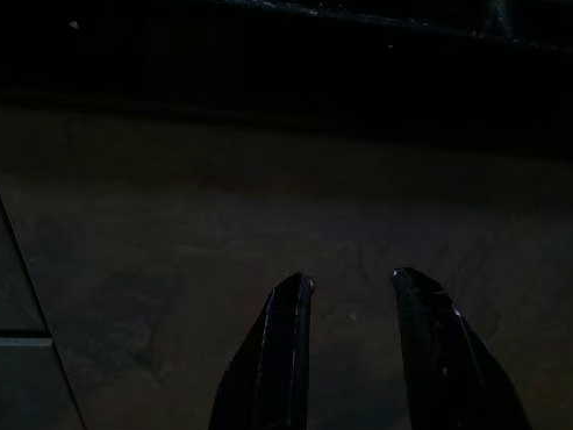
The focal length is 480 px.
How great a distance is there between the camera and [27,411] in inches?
16.42

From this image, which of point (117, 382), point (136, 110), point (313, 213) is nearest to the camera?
point (136, 110)

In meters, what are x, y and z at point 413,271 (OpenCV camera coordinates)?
(0.028, 0.012, 0.100)

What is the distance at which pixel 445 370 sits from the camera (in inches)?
2.96

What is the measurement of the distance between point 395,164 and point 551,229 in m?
0.128

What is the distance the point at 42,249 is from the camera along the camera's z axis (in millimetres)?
290

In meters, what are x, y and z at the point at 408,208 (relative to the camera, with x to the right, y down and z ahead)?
(0.075, -0.004, 0.277)

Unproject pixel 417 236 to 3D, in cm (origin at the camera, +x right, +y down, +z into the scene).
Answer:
(8.6, 1.3, 29.4)

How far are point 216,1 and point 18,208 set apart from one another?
0.173 m

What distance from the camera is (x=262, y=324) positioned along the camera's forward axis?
0.088 metres

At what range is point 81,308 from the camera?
328 millimetres

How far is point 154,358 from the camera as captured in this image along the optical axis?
14.61 inches

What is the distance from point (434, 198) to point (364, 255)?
0.061 m

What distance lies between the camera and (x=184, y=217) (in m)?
0.278

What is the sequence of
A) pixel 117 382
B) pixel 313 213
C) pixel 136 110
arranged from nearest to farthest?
pixel 136 110 < pixel 313 213 < pixel 117 382

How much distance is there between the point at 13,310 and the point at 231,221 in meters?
0.174

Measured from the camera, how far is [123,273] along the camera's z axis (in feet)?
1.010

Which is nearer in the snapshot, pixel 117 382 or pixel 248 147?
pixel 248 147

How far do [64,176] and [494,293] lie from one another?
29.7 centimetres

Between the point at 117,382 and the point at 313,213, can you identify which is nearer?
the point at 313,213

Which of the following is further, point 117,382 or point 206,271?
point 117,382

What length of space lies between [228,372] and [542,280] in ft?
1.051

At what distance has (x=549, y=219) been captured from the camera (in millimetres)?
287
